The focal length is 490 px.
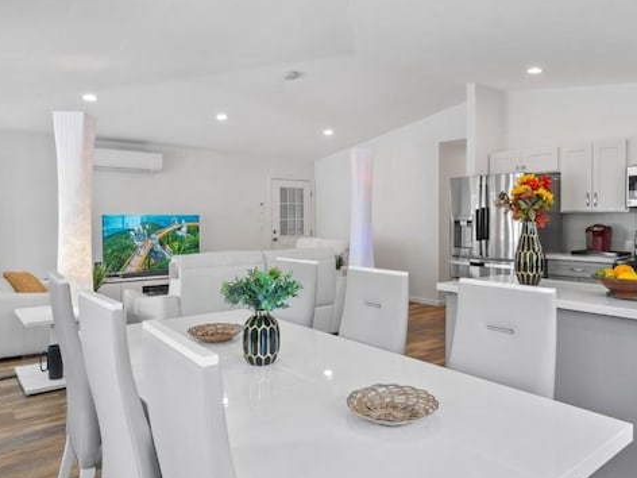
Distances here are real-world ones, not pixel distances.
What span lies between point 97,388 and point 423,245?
6.07 m

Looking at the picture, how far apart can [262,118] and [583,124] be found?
389 centimetres

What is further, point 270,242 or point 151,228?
point 270,242

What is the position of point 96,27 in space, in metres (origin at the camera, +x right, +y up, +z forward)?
(-1.53, 1.46, 3.41)

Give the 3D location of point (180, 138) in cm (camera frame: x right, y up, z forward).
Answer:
(-197, 144, 703)

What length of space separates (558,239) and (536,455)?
4.25 metres

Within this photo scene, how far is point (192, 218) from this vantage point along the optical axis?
7.44 meters

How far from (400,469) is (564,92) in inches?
199

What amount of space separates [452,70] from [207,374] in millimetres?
4571

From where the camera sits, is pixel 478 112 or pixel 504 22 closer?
pixel 504 22

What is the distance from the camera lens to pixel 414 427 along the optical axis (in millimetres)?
1212

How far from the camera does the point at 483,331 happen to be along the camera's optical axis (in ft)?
5.98

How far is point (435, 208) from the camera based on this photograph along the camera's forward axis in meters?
6.91

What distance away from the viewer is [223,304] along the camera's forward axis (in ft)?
13.9

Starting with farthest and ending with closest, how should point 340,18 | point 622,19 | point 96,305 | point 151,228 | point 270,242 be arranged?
point 270,242 → point 151,228 → point 340,18 → point 622,19 → point 96,305

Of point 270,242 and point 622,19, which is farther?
point 270,242

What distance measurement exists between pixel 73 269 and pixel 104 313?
3.73 m

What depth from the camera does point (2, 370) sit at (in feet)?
13.5

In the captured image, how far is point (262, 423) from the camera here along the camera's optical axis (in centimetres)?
125

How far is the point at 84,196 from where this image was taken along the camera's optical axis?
465 centimetres

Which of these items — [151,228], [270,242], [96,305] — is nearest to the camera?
[96,305]

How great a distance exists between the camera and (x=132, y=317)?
4.16 m

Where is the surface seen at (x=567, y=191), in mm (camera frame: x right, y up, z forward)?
(2437, 470, 4691)
